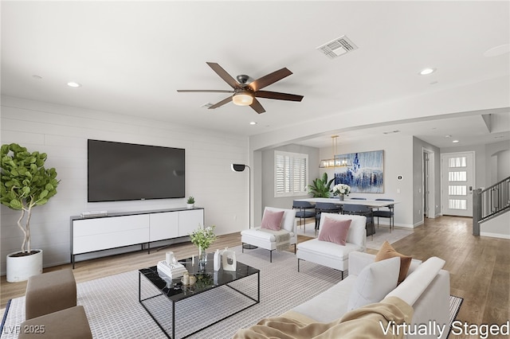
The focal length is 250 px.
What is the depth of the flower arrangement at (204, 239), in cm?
291.8
